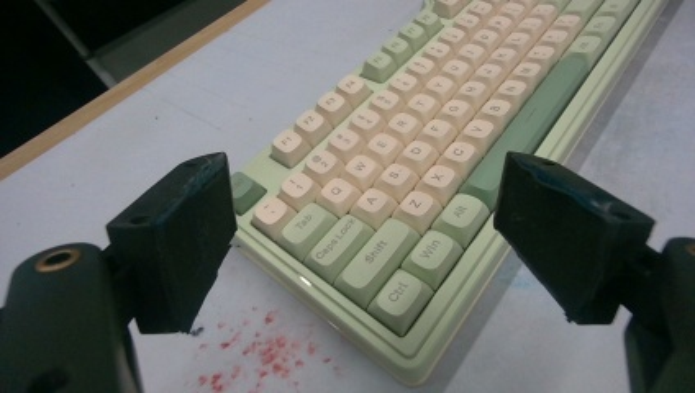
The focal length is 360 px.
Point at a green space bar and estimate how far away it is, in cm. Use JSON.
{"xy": [522, 136], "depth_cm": 17.7}
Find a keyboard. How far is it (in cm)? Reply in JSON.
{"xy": [367, 189], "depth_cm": 18.2}
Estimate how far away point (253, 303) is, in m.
0.186
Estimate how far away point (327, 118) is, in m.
0.214
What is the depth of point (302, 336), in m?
0.169
